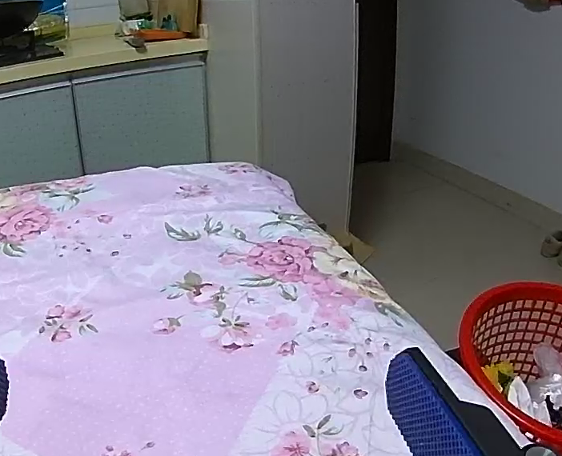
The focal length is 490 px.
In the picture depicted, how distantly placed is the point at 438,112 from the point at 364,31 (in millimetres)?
555

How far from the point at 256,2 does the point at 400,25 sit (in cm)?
163.1

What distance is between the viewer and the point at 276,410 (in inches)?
11.70

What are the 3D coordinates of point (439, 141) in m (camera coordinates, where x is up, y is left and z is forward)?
(0.447, -0.845, 2.492)

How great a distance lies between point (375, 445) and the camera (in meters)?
0.274

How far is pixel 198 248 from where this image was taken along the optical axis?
47.3 cm

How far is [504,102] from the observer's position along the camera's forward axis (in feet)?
6.822

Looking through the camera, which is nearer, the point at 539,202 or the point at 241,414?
the point at 241,414

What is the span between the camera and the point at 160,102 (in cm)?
130.8

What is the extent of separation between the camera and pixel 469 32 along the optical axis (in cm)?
210.5

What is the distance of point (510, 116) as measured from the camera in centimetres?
207.8

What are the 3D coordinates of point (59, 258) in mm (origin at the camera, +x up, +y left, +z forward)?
(-30, 214, 447)

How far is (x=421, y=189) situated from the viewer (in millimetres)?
2367

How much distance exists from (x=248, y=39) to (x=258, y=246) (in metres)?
0.804

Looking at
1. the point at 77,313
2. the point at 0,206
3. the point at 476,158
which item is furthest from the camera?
the point at 476,158

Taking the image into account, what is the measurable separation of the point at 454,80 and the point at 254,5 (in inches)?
60.79

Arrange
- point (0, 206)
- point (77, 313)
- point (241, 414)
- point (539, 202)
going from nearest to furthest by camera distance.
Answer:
point (241, 414) < point (77, 313) < point (0, 206) < point (539, 202)

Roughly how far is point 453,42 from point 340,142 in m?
1.274

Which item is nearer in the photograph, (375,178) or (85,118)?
(85,118)

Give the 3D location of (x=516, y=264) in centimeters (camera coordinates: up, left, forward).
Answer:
(-14.0, -92.7, 177.1)

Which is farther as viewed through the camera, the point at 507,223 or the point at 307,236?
the point at 507,223

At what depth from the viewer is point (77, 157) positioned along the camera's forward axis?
1235 millimetres

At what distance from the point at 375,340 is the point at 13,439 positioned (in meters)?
0.260
